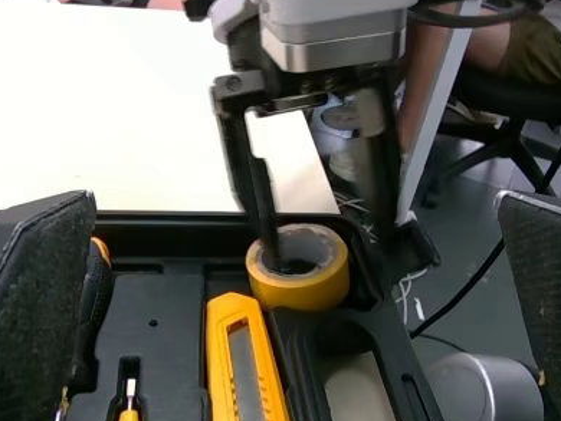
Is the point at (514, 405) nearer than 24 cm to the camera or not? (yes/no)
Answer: no
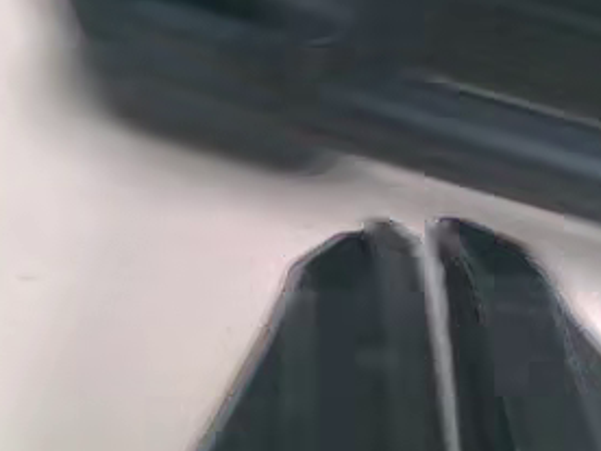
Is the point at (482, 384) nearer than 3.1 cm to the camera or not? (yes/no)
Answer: no
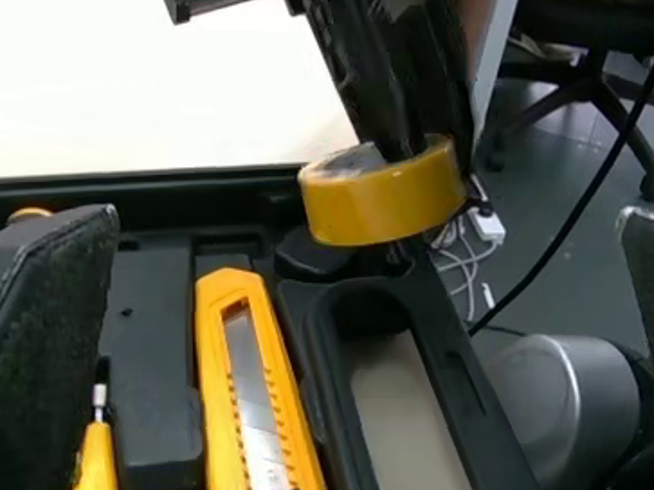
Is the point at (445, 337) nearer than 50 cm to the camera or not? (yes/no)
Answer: yes
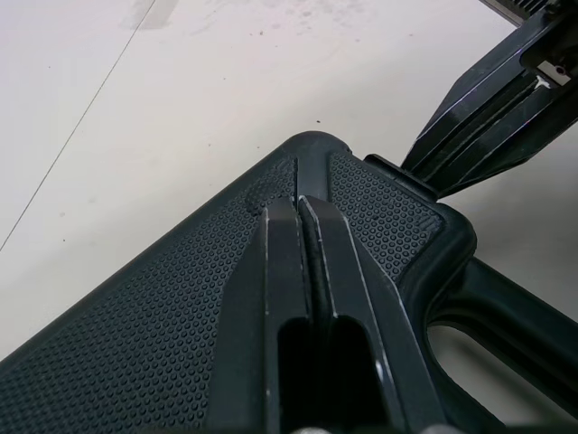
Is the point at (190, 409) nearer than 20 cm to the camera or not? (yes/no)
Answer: yes
